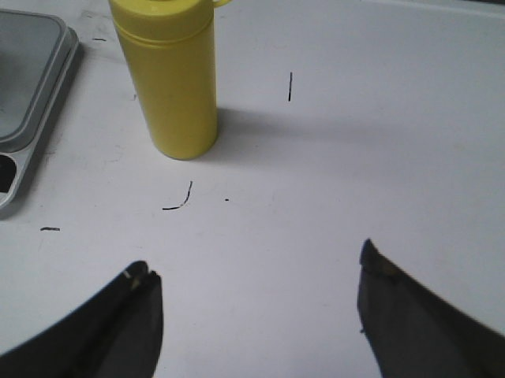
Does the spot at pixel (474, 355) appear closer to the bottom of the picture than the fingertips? Yes.
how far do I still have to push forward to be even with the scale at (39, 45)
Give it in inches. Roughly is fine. 11 inches from the fingertips.
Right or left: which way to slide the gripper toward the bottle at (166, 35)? Left, judging by the image.
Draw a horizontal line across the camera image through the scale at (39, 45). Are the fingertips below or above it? In the camera image, the fingertips are below the scale at (39, 45).
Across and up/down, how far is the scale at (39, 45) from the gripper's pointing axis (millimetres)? Go 199 millimetres to the left and 61 millimetres up.
